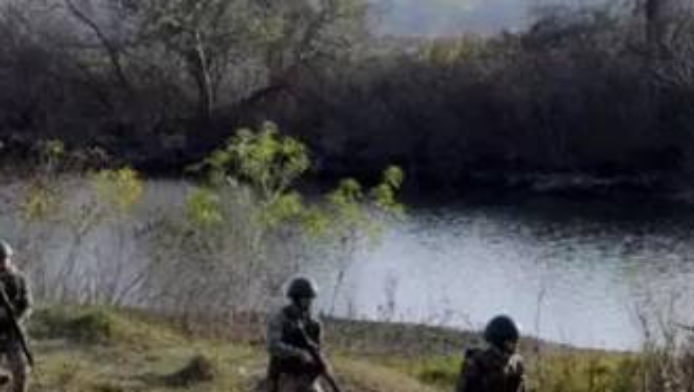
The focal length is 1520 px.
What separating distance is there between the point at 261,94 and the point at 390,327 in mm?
33649

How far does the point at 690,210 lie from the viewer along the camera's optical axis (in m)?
46.5

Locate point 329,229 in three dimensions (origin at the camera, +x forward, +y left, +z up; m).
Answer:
(25.95, 0.31, -0.58)

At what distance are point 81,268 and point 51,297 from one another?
143 centimetres

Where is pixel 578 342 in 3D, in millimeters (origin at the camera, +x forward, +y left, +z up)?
(27465, -4144, -2615)

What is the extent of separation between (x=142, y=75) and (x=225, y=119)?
4005mm

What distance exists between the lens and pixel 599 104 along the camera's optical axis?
55.0 m

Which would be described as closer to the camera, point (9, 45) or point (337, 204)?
point (337, 204)

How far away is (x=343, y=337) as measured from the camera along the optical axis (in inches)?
977

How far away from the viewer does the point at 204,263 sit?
80.9 feet

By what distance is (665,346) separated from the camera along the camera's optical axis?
59.4 ft

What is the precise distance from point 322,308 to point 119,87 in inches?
1262

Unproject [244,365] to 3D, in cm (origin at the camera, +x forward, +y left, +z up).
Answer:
(1954, 133, -218)

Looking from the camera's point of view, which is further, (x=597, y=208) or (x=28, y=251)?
(x=597, y=208)

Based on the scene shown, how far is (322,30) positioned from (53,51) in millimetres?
10902

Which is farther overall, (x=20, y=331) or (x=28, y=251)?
(x=28, y=251)

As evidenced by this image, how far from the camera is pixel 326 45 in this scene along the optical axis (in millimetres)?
59147

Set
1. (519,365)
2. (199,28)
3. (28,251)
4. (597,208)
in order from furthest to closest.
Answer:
(199,28), (597,208), (28,251), (519,365)

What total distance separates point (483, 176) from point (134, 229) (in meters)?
29.0

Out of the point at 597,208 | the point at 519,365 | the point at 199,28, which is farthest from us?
the point at 199,28

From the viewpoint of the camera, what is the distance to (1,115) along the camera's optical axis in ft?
198

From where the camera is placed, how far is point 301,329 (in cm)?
1278

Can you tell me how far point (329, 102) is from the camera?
190 feet
